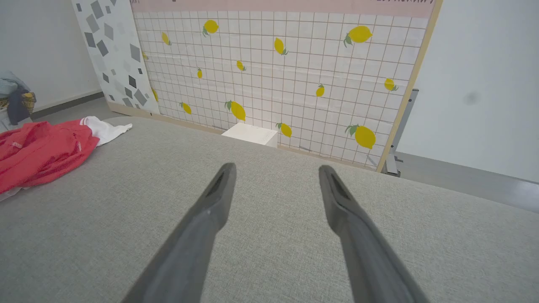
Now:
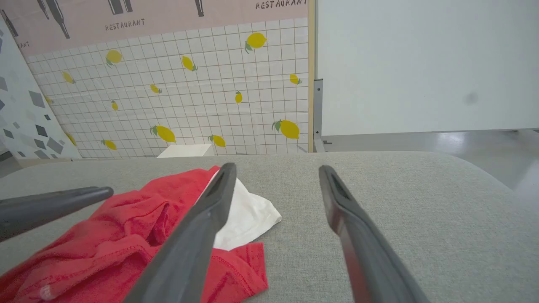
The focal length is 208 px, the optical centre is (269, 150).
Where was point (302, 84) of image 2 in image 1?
[397, 92]
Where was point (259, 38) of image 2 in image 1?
[363, 32]
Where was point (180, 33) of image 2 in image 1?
[280, 14]
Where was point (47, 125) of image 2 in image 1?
[138, 78]
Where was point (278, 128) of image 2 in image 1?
[352, 133]
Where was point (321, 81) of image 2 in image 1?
[415, 91]
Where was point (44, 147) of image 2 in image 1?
[131, 96]
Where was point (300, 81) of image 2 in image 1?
[395, 87]
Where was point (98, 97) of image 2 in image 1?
[187, 63]
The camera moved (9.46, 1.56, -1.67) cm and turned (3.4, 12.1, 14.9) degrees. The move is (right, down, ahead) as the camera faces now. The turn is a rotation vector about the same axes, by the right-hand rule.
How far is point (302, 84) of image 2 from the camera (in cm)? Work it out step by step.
Match in image 1: (397, 92)
Lens distortion: small
Without the rotation = (397, 92) rotated by (-3.4, -12.1, -14.9) degrees = (327, 87)
Parallax in x = 327 − 302 = 25 px
Pixels from centre = 327 − 269 = 58 px
Depth = (focal length × move right − pixels from centre × move ahead) / parallax = (208 × 9.46 − 58 × (-1.67)) / 25 = (1967.68 − (-96.86)) / 25 = 2064.54 / 25 = 82.6 cm
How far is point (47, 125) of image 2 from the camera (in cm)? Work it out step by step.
Match in image 1: (138, 78)
Lens distortion: too large to triangulate
Depth ≈ 103.2 cm
